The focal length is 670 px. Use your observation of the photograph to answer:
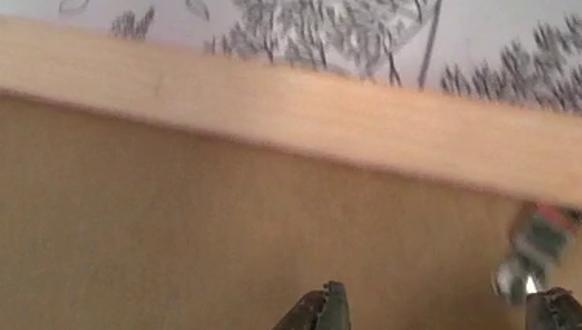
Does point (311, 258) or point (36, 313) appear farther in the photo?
point (36, 313)

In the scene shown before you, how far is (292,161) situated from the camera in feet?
0.411

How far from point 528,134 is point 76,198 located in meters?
0.089

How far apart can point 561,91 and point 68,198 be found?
3.87 inches

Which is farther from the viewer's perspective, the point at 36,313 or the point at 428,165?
the point at 36,313

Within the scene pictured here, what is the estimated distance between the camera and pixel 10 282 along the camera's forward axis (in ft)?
0.482

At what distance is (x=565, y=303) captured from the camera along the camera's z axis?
81mm

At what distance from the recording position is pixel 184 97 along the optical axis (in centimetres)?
12.8

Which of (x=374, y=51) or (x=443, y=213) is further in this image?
(x=374, y=51)

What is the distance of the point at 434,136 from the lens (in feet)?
0.354

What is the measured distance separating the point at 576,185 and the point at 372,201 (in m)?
0.036

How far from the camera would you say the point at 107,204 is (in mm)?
140

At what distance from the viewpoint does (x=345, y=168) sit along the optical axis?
0.121m

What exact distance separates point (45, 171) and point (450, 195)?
0.271ft

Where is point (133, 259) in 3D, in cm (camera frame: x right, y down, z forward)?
(-2.8, 1.7, 13.6)

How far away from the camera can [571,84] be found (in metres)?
0.117

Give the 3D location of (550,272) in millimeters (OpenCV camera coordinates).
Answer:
(42, 18, 105)

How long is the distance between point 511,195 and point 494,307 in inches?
0.75

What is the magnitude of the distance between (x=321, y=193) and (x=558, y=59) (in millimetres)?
51

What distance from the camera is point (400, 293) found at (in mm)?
114

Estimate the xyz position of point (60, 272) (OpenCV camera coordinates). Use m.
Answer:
(-0.043, 0.020, 0.142)
